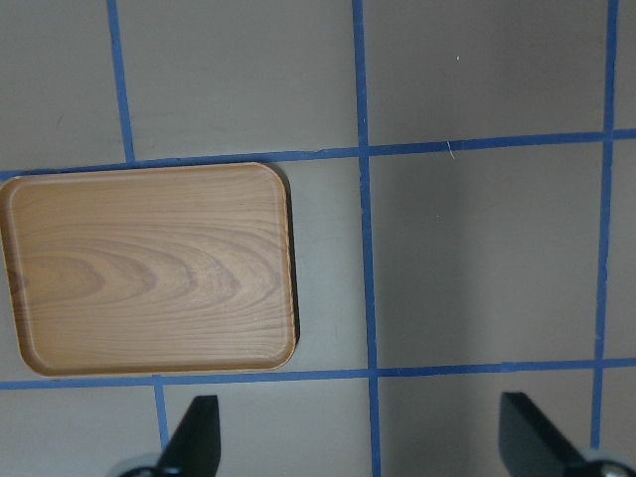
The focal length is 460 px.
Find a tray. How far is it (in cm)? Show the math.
Position in the image: (144, 270)
Opposite edges: (9, 279), (291, 264)
Apparent size = sqrt((291 - 9)**2 + (279 - 264)**2) = 282 px
Physical size ~ 31.3 cm
Distance from the camera = focal length * physical size / apparent size = 460 * 31.3 / 282 = 51.1 cm
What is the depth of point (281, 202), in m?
0.481
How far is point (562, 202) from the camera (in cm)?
47.1
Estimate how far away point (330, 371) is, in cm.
51.1
